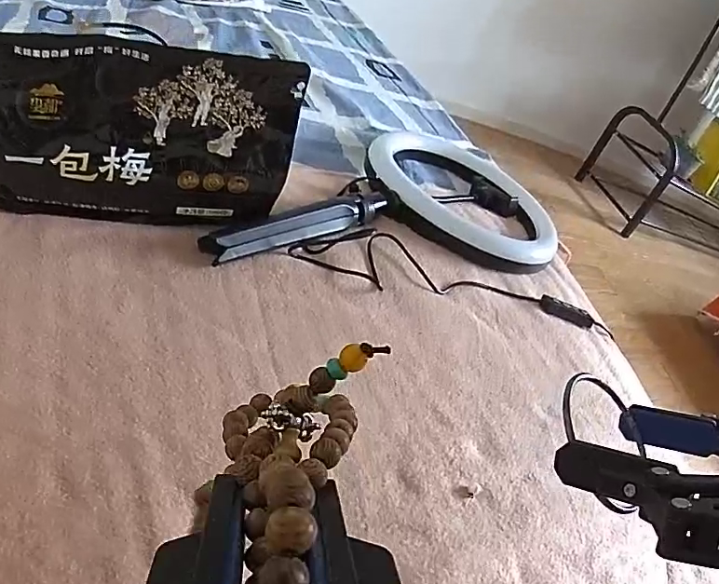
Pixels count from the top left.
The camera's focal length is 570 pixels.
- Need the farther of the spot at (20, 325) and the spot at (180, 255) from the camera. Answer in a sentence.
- That would be the spot at (180, 255).
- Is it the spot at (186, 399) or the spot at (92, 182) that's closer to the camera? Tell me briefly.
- The spot at (186, 399), I think.
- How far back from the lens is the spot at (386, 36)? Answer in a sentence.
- It's 164.3 centimeters away.
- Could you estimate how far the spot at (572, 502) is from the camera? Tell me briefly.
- About 40.7 centimeters.
